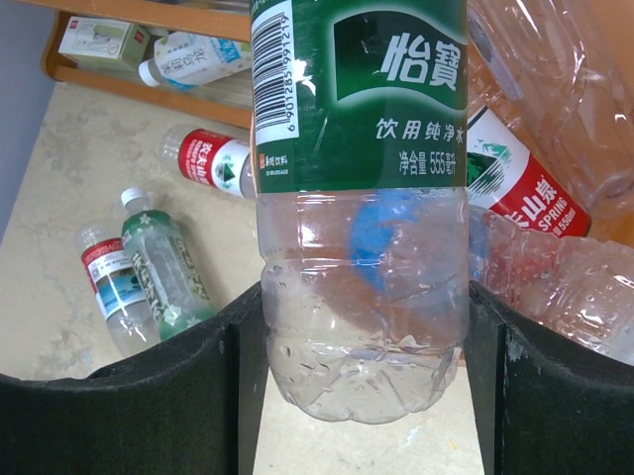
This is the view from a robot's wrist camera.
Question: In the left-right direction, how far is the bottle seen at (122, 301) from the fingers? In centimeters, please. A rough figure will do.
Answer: Around 29 centimeters left.

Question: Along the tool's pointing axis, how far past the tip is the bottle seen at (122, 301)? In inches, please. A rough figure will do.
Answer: It's 7 inches.

